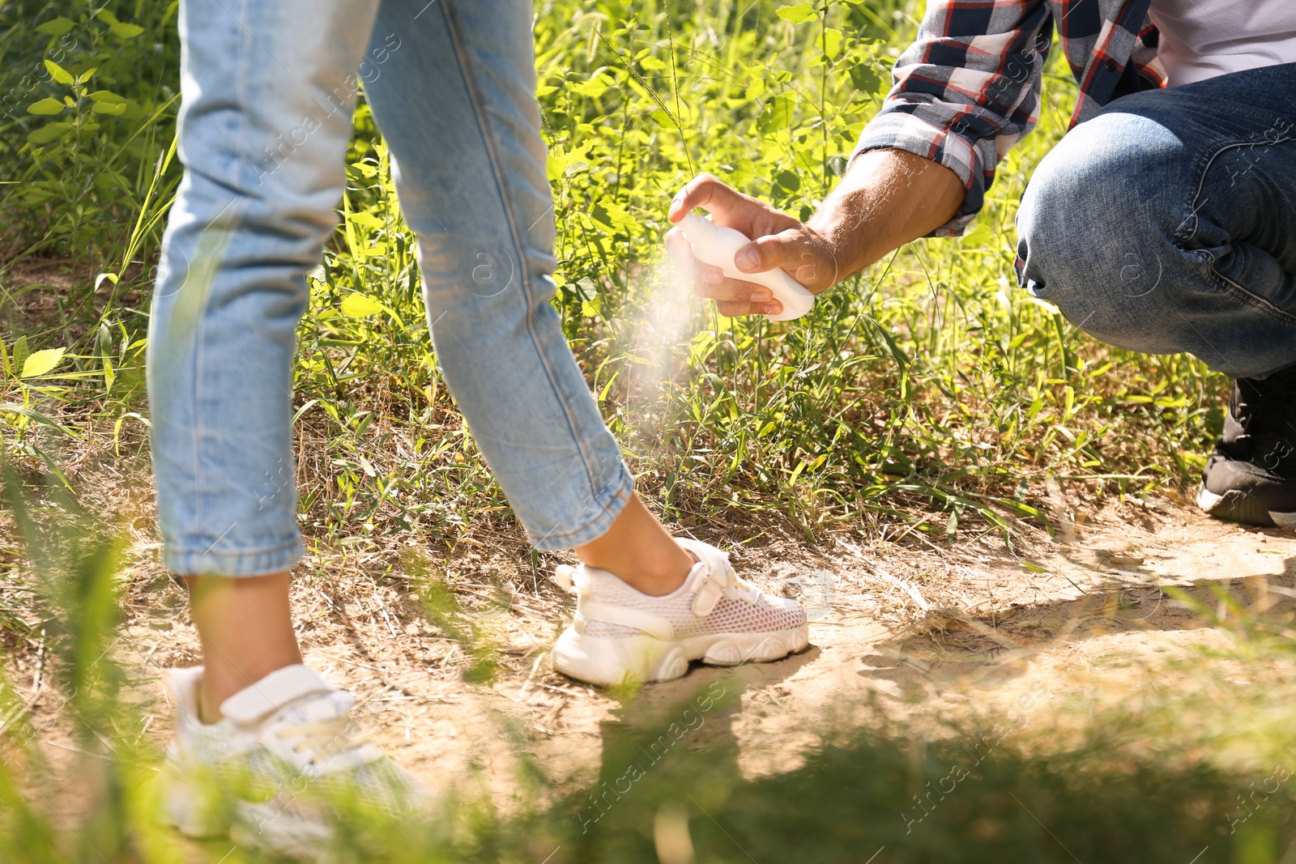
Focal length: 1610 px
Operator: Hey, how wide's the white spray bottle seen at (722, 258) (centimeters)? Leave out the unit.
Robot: 3.4
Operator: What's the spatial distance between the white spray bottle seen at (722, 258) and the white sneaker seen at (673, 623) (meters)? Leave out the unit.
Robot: 0.301
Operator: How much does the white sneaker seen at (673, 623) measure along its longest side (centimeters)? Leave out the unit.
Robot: 20.3
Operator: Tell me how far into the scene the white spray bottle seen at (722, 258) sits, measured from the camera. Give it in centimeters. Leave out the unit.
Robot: 130.9
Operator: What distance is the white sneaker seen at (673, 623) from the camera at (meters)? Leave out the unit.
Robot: 1.314
